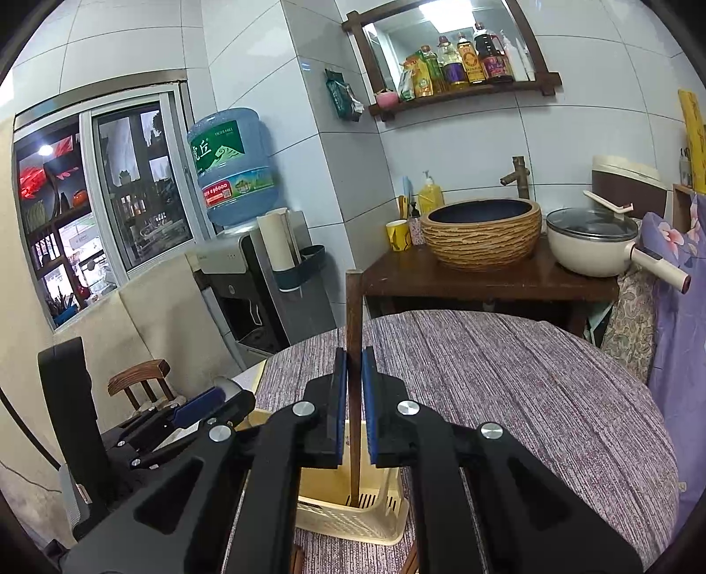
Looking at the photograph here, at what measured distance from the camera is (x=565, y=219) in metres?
0.53

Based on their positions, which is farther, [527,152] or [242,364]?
[242,364]

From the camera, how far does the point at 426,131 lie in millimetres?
917

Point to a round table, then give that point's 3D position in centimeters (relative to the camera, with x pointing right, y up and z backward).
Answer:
(508, 389), at (22.6, -14.9, -32.5)

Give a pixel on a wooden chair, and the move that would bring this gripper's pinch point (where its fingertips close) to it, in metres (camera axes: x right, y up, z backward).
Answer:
(139,375), offset (-0.649, -0.237, -0.476)

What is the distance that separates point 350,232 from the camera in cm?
87.6

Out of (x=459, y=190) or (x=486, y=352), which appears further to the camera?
(x=459, y=190)

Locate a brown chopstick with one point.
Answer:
(353, 309)

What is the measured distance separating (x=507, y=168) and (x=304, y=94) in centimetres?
75.5

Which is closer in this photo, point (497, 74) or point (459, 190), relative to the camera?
point (497, 74)

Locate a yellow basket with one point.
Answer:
[353,521]

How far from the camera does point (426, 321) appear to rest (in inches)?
21.45

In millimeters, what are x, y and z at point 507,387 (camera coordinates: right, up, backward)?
(225, -147, -328)

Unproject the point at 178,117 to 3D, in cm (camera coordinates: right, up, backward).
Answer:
(-70.6, 68.6, -77.0)

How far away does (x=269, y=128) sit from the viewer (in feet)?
2.66

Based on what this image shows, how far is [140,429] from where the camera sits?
13.0 centimetres

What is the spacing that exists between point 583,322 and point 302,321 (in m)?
0.88

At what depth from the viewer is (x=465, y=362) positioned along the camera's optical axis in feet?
1.33

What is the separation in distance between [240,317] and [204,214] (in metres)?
0.44

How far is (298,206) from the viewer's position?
91.1cm

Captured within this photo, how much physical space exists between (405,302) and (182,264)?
0.81 metres
